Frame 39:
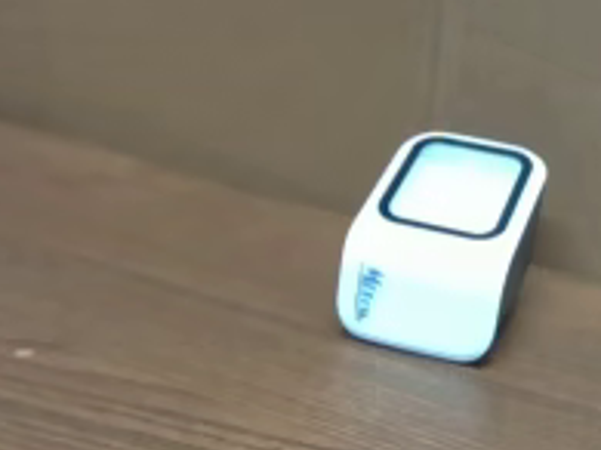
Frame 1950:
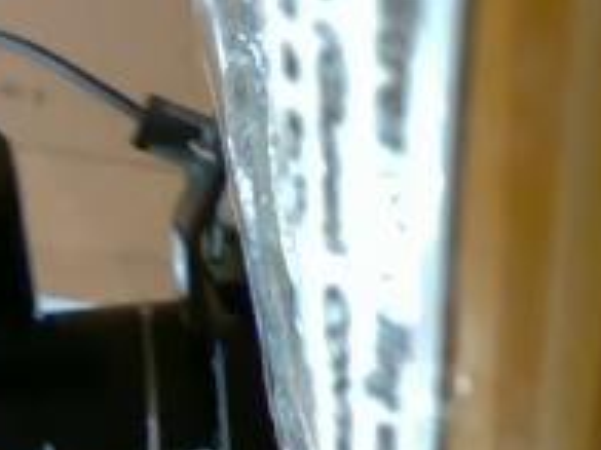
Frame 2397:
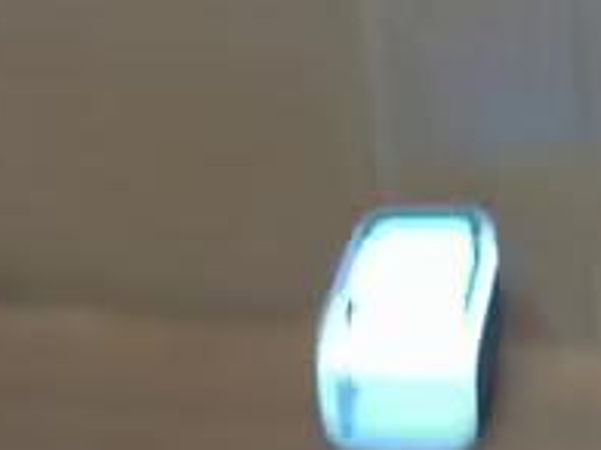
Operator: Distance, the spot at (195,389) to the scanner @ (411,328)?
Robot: 186 mm.
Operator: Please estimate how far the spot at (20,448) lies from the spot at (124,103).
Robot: 270 mm.
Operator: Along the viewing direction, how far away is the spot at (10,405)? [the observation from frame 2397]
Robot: 687 mm.
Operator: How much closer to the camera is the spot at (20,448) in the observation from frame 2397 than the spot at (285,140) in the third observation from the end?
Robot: 125 mm.
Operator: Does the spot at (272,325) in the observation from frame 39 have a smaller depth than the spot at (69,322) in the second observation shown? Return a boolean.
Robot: False
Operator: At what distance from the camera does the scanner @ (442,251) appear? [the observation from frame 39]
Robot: 517 mm.
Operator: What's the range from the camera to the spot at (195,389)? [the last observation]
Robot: 667 mm.
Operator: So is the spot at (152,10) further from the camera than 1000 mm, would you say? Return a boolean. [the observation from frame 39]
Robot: False
